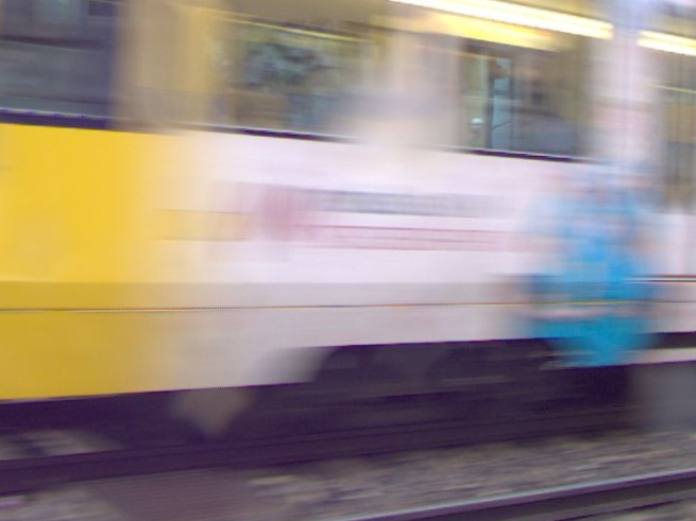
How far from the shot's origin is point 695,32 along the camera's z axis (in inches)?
309

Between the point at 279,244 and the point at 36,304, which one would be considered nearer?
the point at 36,304

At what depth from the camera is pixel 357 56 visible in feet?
19.3

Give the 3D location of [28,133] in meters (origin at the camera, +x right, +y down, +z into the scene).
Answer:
(-1.58, -0.61, 5.01)

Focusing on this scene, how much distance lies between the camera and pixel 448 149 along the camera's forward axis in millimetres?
6491

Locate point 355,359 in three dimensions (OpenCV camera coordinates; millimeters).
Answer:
(24, 556, 6191)

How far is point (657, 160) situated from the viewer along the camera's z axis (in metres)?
7.76

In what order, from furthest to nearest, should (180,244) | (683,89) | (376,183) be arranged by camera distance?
(683,89), (376,183), (180,244)

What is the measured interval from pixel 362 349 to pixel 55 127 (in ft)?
7.36

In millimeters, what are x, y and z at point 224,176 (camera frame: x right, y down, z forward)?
(-662, -427, 5518)

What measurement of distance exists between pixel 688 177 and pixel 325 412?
3.26m

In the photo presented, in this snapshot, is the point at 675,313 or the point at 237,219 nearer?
the point at 237,219

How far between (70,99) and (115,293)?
37.9 inches

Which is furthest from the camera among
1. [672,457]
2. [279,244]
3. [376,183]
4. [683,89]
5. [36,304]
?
[683,89]

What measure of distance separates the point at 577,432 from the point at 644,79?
2.50m

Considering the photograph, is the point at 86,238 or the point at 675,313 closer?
the point at 86,238

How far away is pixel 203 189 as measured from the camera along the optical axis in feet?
17.9

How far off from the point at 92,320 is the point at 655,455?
3.97 metres

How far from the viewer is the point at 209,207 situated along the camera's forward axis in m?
5.47

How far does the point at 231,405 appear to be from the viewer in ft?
18.4

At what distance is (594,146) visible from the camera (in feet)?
24.3

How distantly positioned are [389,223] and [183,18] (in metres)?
1.68

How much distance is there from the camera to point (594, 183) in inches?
291
